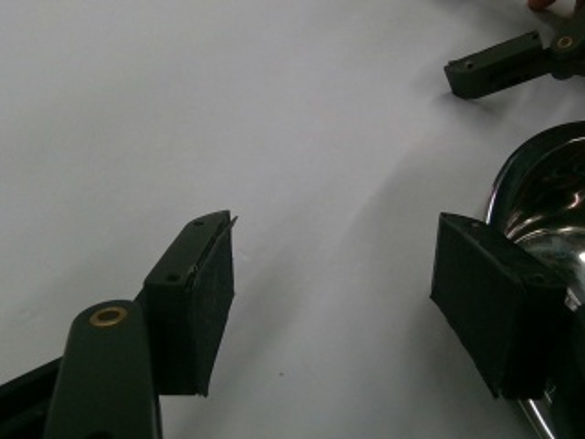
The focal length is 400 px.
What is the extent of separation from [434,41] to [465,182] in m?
0.09

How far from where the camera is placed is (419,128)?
0.19 meters

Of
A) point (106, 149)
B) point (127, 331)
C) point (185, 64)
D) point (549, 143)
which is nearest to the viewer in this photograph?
point (127, 331)

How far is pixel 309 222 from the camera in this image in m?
0.16

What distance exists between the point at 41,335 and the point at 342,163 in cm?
12.7

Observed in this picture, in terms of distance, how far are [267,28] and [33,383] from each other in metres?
0.18

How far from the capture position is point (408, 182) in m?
0.17

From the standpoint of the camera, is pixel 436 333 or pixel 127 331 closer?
pixel 127 331

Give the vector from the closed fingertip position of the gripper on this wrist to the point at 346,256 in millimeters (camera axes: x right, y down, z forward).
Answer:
(10, 7, 43)

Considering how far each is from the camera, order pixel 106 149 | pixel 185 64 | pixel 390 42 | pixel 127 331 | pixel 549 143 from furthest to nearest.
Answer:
pixel 390 42 → pixel 185 64 → pixel 106 149 → pixel 549 143 → pixel 127 331

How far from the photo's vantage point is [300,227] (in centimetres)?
15.8

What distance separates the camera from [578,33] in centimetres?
15.7

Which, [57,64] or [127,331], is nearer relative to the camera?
[127,331]

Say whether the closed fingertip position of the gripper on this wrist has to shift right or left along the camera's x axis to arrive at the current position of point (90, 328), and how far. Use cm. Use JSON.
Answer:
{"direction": "left", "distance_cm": 4.5}

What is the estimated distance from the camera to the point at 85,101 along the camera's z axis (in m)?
0.16

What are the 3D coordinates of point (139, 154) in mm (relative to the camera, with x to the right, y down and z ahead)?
(-60, -26, 157)

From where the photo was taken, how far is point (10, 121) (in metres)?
0.15

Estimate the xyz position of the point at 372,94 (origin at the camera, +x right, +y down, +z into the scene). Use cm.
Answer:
(3.8, -6.0, 19.0)

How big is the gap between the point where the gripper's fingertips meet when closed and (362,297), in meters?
0.05

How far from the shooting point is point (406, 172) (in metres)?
0.18

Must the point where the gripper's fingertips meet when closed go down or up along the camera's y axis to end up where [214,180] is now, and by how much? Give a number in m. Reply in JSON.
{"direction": "up", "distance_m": 0.023}

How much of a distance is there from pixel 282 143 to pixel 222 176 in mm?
30

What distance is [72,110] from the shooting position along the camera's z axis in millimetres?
159

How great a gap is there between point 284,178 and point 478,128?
0.10 meters

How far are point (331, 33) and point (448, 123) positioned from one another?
0.244ft

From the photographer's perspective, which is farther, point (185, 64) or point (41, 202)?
point (185, 64)

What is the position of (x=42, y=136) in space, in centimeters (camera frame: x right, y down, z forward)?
(-9.6, -3.2, 15.3)
